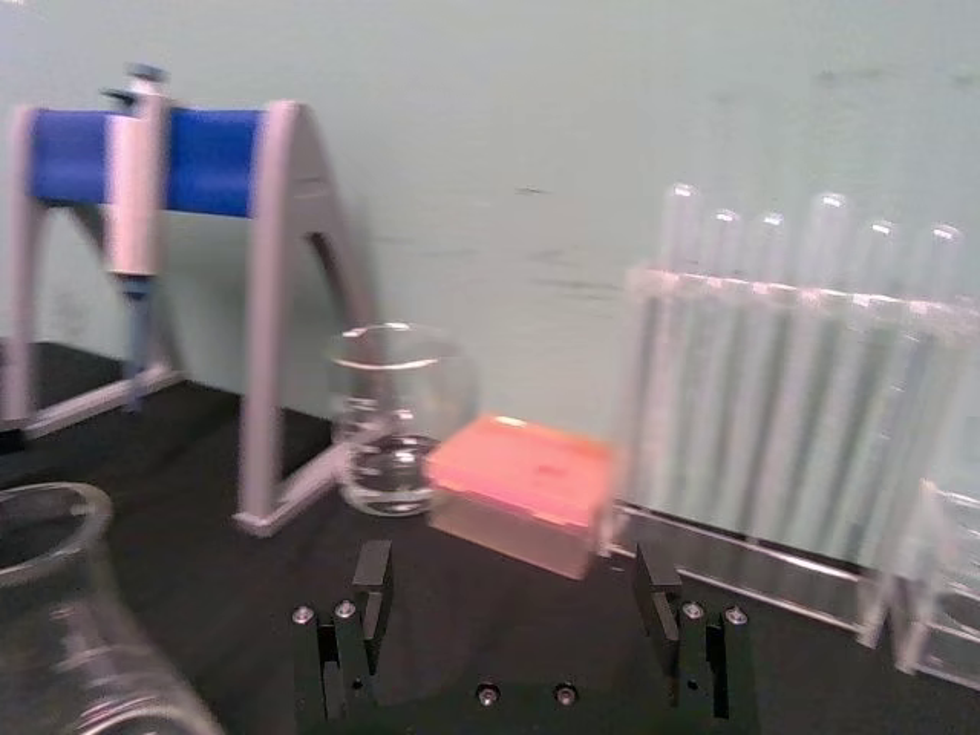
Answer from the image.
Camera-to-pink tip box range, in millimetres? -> Roughly 373 mm.
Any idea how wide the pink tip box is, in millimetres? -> I'd estimate 118 mm.
